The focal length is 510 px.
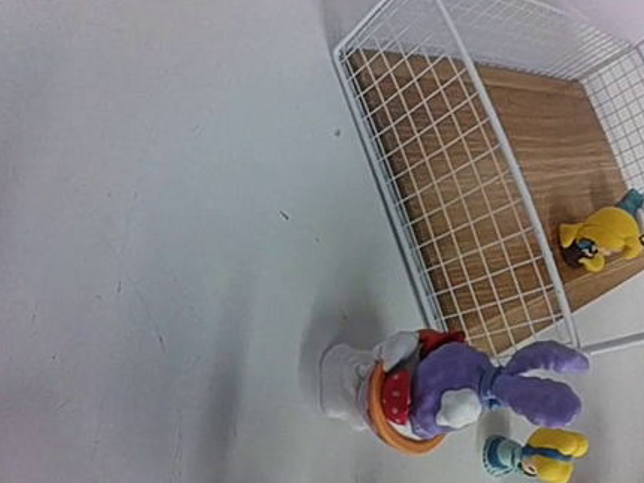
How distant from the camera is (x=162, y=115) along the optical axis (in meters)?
0.225

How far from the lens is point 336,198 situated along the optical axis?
0.849 feet

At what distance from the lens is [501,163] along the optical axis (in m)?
0.319

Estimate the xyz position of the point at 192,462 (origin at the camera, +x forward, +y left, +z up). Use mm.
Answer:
(183, 52, -86)

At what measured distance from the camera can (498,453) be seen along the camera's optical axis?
24.9cm

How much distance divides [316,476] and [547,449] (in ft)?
0.386

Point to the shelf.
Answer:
(462, 208)

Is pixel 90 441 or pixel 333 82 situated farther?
pixel 333 82

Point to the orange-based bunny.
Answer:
[462,385]

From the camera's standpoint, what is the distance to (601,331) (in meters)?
0.347

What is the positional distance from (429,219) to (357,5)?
16.0 cm

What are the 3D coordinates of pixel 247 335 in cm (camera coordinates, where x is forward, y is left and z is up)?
(21.2, 3.2, -4.0)

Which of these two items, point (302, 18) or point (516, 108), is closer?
point (302, 18)

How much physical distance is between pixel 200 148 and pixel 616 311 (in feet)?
1.128

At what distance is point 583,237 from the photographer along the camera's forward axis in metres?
0.304

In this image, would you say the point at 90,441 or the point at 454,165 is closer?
the point at 90,441

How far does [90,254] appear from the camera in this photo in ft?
0.623

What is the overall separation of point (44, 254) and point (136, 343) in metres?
0.051

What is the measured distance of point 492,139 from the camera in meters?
0.322
